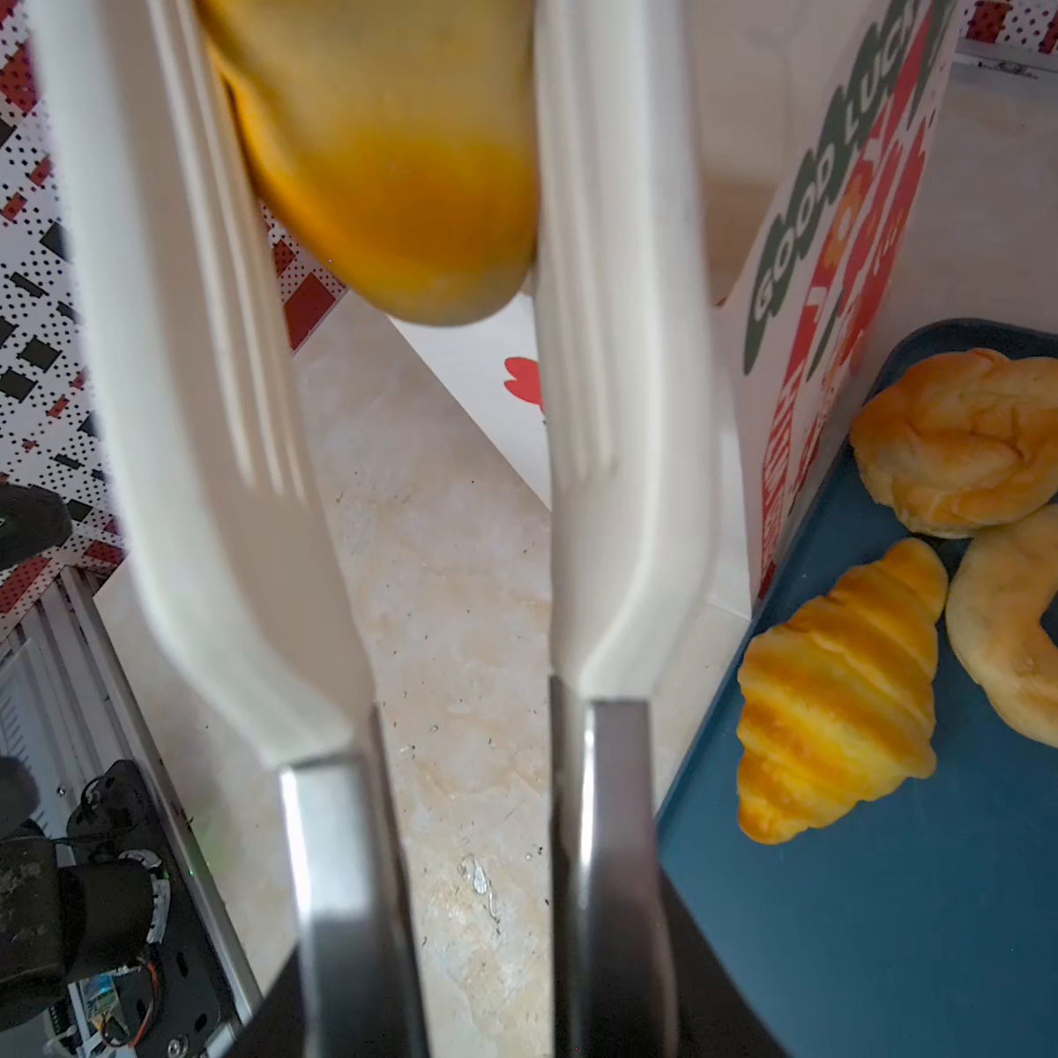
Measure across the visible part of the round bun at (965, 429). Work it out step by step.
Actual size: about 8.6 cm
Edges: (948, 538), (979, 348)
Size in pixels = sqrt((979 - 948)^2 + (538 - 348)^2) = 193 px
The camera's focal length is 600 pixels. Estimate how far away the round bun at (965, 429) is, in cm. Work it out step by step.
Depth = focal length * actual size / size in pixels = 600 * 8.6 / 193 = 26.7 cm
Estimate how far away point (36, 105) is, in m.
0.397
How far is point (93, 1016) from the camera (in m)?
0.397
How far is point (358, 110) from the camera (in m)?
0.061
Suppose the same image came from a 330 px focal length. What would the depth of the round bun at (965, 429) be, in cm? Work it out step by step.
Depth = focal length * actual size / size in pixels = 330 * 8.6 / 193 = 14.7 cm
